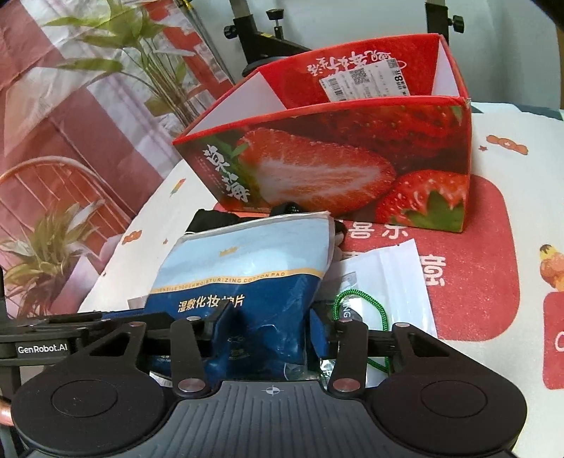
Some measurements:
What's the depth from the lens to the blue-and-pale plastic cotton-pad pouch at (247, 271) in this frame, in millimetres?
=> 159 mm
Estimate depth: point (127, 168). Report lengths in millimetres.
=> 510 mm
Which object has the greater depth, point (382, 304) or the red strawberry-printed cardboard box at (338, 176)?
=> the red strawberry-printed cardboard box at (338, 176)
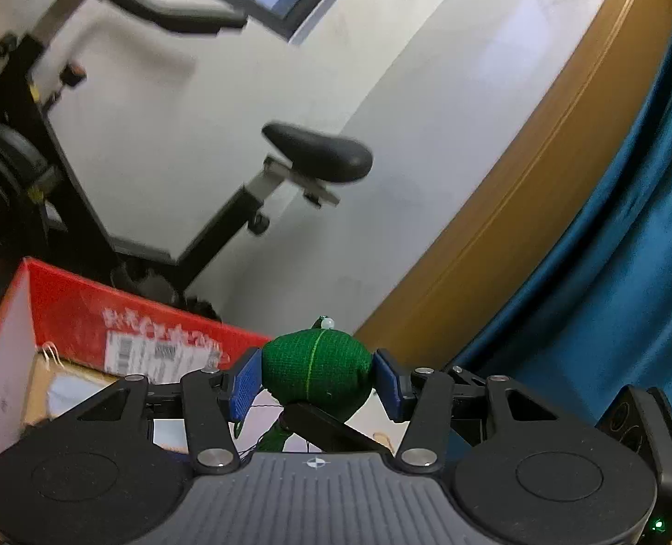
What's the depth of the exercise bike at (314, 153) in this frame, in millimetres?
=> 661 mm
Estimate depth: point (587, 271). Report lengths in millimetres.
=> 683 mm
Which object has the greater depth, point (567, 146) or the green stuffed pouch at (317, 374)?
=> point (567, 146)
